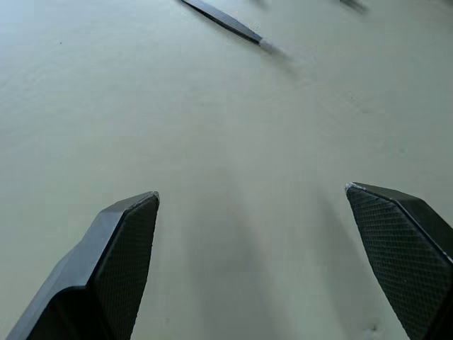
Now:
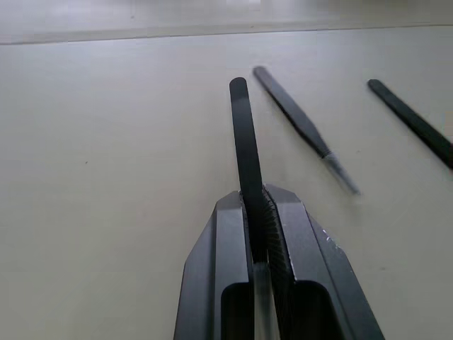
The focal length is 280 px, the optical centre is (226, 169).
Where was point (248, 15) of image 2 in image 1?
out of view
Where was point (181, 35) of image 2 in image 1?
out of view
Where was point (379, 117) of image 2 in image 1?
out of view
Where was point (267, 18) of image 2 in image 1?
out of view
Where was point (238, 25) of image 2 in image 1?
out of view
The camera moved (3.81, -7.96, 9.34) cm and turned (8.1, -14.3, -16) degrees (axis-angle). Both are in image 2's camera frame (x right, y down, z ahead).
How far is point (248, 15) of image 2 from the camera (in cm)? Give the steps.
Match in image 1: out of view, so can't triangulate
Depth ≈ 21.6 cm
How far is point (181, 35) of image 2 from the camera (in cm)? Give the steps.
Match in image 1: out of view, so can't triangulate
Depth ≈ 20.2 cm
